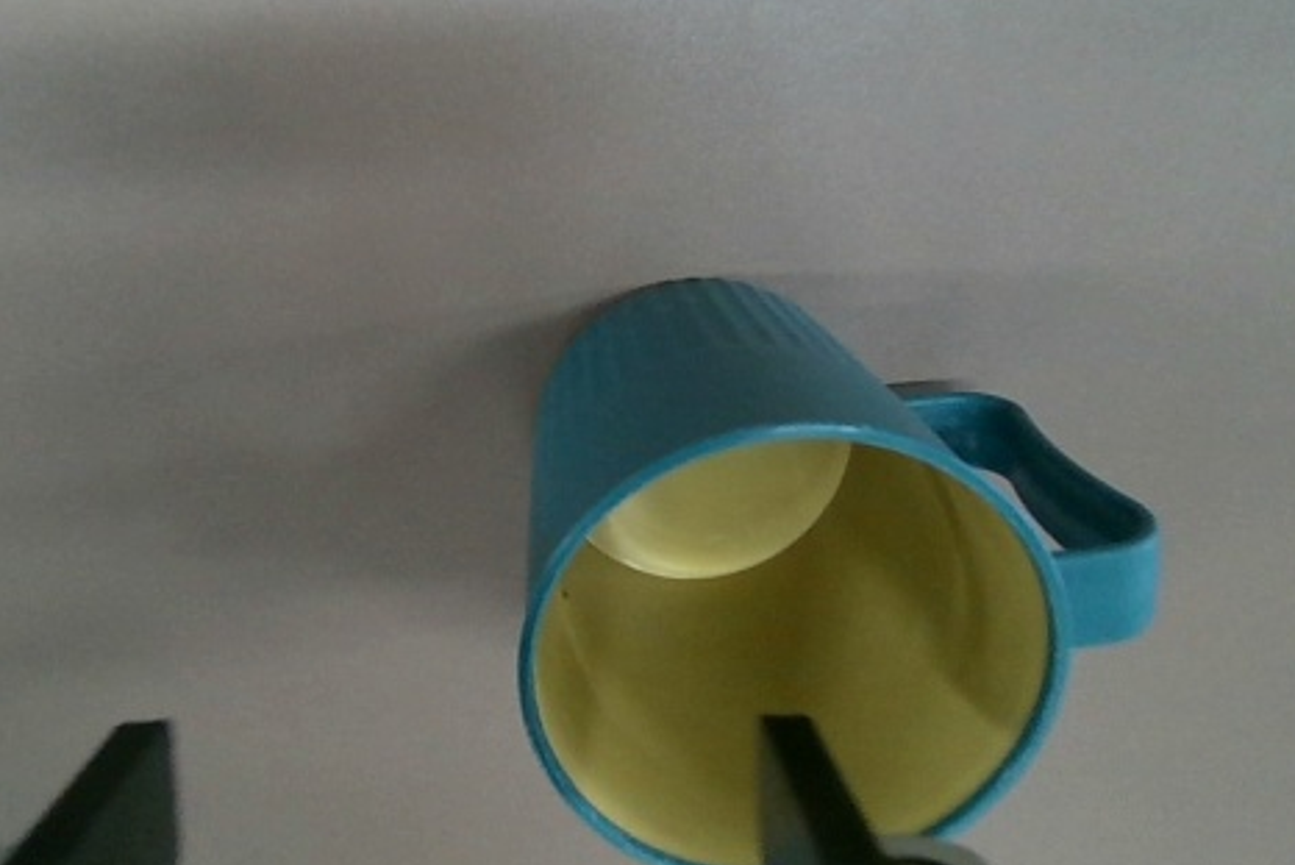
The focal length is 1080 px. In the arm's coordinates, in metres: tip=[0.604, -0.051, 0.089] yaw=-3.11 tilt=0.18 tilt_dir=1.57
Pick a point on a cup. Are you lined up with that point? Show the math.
Cup: pixel (773, 535)
Spot straight below the gripper: (489, 501)
Error right in the picture ≈ 0.067 m
Error up in the picture ≈ -0.009 m
Picture right, in the arm's axes = (cos(yaw), sin(yaw)) = (cos(-3.11), sin(-3.11)) = (-1.000, -0.032)
Picture up, in the arm's axes = (-sin(yaw), cos(yaw)) = (0.032, -1.000)
Move = error right × picture right + error up × picture up = 0.067 × (-1.000, -0.032) + (-0.009) × (0.032, -1.000) = (-0.067, 0.007) m
New position = tip + move = (0.604, -0.051) + (-0.067, 0.007) = (0.537, -0.044) m
Length of the move = √((-0.067)² + 0.007²) = 0.067 m
Lined up (within 0.02 m)? 0.067 ≥ 0.02, so no
